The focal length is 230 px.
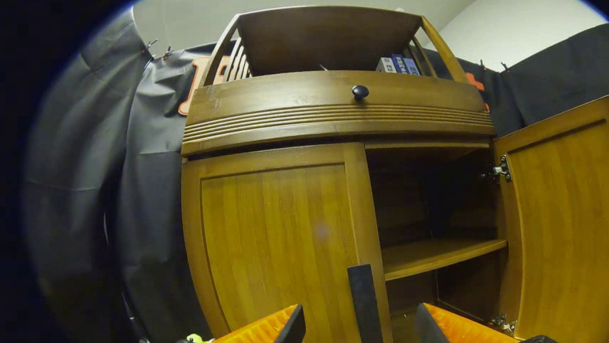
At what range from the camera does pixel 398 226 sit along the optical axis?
24.57 inches

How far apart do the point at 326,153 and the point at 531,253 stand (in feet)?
1.30

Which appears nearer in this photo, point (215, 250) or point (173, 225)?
point (215, 250)

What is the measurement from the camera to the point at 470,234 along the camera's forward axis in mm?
398

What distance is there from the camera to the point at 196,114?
31.9 centimetres

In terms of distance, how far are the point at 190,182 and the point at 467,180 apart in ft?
1.75

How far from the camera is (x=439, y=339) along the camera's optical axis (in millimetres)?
68

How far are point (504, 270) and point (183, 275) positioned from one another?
2.679 feet

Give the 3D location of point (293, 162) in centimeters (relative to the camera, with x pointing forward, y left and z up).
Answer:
(29.5, 1.5, 1.3)

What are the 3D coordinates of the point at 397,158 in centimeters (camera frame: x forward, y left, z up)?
(37.0, -15.9, 2.9)

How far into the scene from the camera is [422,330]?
0.308 ft

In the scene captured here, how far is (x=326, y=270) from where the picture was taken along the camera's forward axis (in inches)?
10.05

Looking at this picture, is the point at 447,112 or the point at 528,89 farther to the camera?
the point at 528,89

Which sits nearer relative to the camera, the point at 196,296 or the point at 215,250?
the point at 215,250

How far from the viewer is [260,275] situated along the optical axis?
0.837ft

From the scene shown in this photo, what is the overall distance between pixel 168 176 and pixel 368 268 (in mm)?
632

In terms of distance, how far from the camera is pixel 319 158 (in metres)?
0.30

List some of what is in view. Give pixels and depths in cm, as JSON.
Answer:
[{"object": "shoe cabinet", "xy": [330, 230], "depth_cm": 27.1}]
